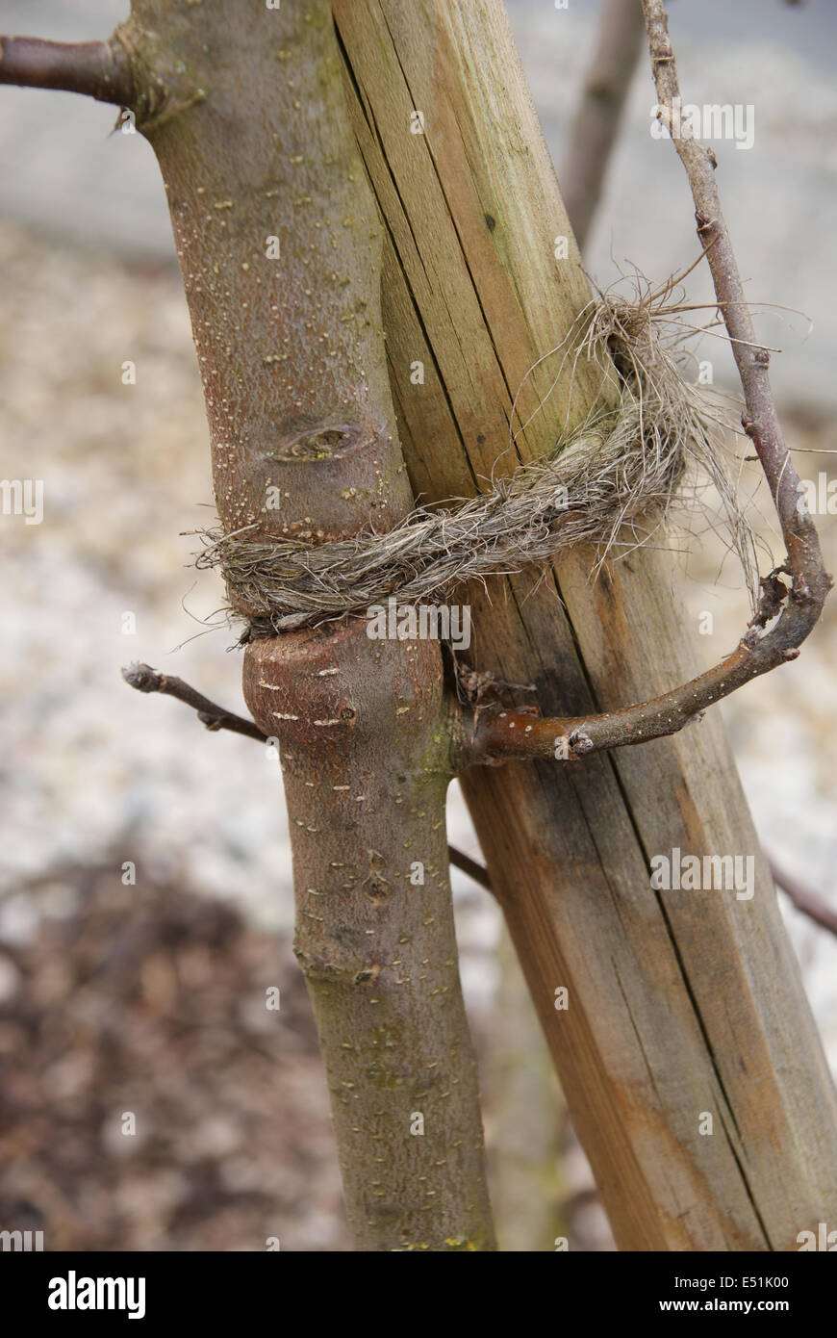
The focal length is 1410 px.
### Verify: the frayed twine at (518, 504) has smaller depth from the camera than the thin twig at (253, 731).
yes

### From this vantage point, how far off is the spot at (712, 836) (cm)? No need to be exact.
47 centimetres

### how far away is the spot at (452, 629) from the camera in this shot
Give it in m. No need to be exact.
0.45 metres

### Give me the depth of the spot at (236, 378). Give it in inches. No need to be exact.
16 inches

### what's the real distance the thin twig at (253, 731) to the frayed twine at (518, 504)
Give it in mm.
131 millimetres

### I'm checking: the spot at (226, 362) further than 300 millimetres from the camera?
yes

